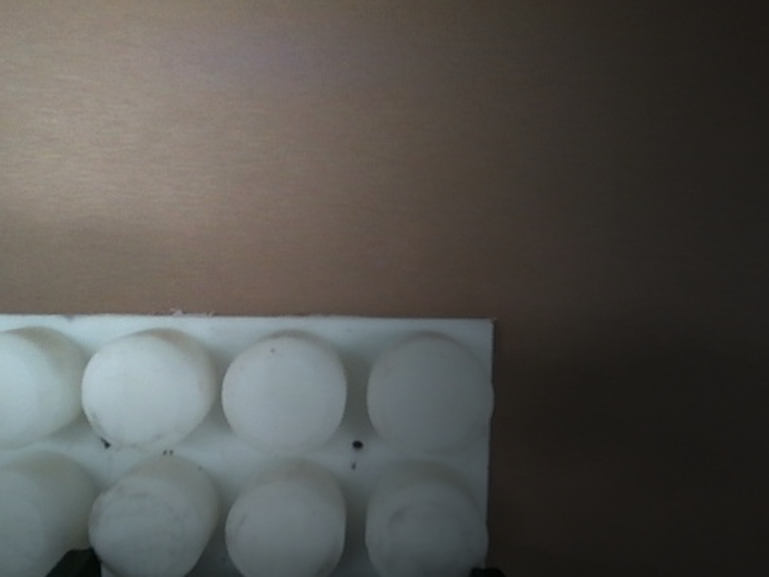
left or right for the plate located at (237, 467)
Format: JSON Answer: {"result": "left"}
